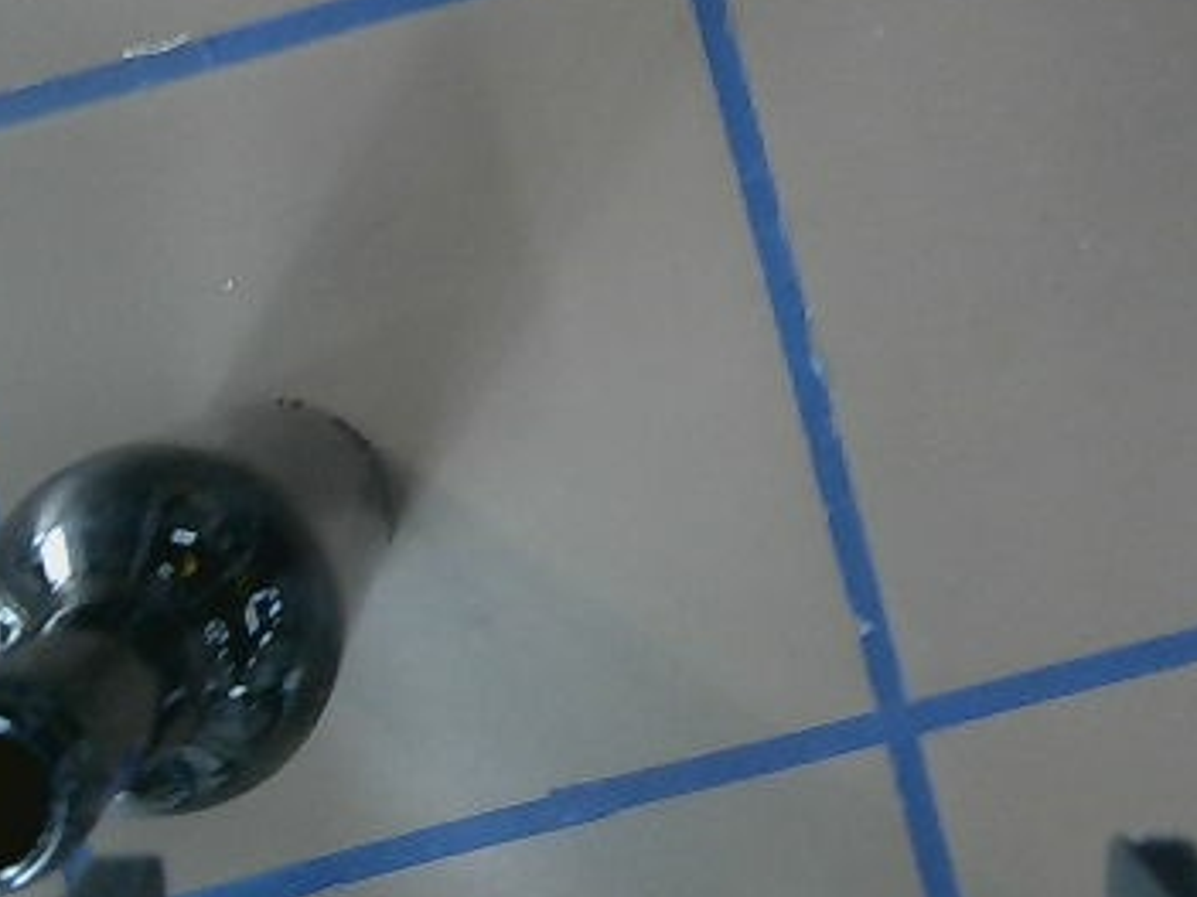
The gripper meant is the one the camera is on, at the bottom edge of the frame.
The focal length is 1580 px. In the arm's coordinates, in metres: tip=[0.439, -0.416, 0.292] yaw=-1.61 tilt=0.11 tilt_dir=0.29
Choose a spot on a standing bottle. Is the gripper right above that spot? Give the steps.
Standing bottle: at (165, 632)
Spot straight below the gripper: (593, 521)
Gap right in the picture ~ -0.075 m
Gap up in the picture ~ 0.004 m
Picture right, in the arm's axes = (cos(yaw), sin(yaw)) = (cos(-1.61), sin(-1.61)) = (-0.039, -0.999)
Picture up, in the arm's axes = (-sin(yaw), cos(yaw)) = (0.999, -0.039)
Move = gap right * picture right + gap up * picture up = -0.075 * (-0.039, -0.999) + 0.004 * (0.999, -0.039) = (0.007, 0.075) m
Goal = tip + move = (0.439, -0.416) + (0.007, 0.075) = (0.446, -0.341) m
Distance to move = sqrt(0.007**2 + 0.075**2) = 0.075 m
Lined up (within 0.02 m)? 0.075 >= 0.02, so no
